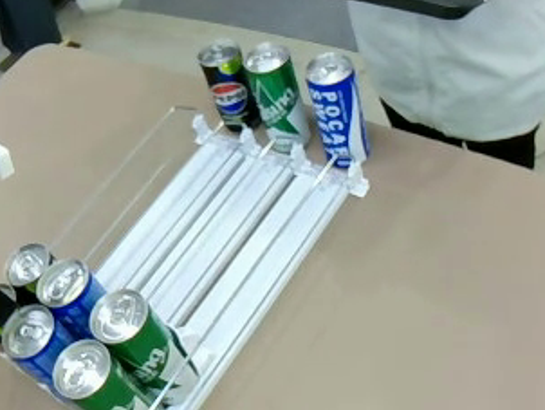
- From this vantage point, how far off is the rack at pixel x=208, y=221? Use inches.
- That's 29.2 inches.
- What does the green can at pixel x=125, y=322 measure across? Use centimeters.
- Approximately 5.0 centimeters.
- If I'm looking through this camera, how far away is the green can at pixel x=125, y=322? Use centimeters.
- It's about 52.0 centimeters away.
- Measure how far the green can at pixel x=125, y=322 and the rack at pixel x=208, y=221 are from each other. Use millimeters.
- The distance is about 247 millimeters.
